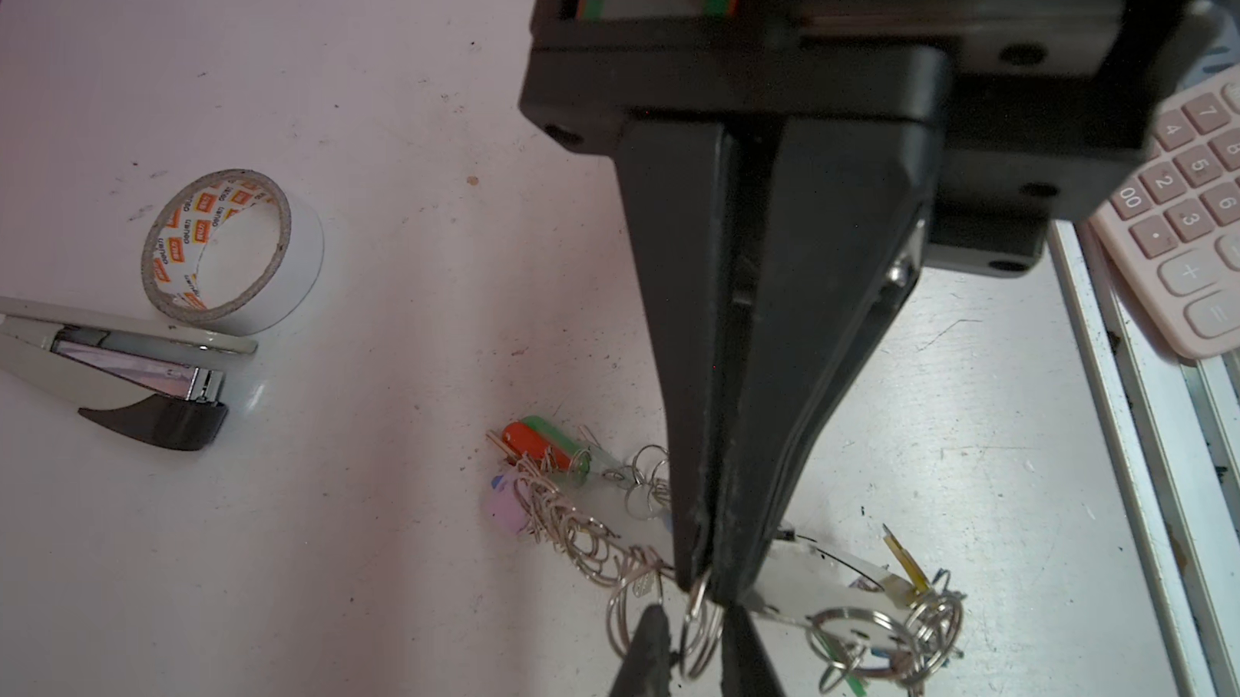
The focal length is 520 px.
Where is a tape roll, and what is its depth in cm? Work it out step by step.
Location: (233, 246)
Edge pixels: (161, 211), (301, 300)
Span in pixels = √((301 - 161)² + (300 - 211)²) = 166 px
Physical span ≈ 9.8 cm
Depth = focal length × physical span / span in pixels = 520 × 9.8 / 166 = 30.7 cm
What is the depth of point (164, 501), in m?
0.286
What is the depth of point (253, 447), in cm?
28.8
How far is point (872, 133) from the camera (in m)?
0.068
